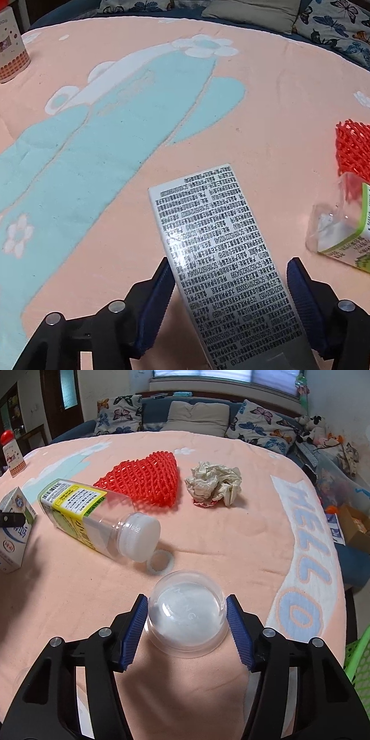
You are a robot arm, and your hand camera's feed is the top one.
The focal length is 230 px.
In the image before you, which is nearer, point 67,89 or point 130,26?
point 67,89

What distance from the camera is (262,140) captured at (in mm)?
201

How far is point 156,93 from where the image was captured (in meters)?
0.244

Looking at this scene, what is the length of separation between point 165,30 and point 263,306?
42.6cm

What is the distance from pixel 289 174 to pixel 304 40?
1.430 m

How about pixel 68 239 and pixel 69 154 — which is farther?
pixel 69 154

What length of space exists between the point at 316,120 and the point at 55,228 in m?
0.279

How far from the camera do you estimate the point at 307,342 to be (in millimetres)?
64

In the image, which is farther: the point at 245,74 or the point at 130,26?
the point at 130,26

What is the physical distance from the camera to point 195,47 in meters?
0.301

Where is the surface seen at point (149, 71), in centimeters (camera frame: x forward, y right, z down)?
(26.8, -5.1, -14.4)

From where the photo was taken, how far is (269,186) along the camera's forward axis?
175mm

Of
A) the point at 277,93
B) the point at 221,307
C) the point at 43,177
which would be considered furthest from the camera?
the point at 277,93

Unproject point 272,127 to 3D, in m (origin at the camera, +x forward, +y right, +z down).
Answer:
(0.211, 0.084, -0.058)

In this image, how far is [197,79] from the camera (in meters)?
0.255

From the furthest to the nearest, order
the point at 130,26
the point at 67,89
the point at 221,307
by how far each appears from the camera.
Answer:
the point at 130,26 > the point at 67,89 > the point at 221,307

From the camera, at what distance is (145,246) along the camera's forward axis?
15.6 centimetres

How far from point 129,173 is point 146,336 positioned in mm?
142

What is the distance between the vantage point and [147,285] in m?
0.088

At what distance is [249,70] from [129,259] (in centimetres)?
26.1

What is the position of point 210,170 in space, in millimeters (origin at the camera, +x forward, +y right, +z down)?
(104, 11, -6)

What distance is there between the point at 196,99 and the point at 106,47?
218mm

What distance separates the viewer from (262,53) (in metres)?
0.298
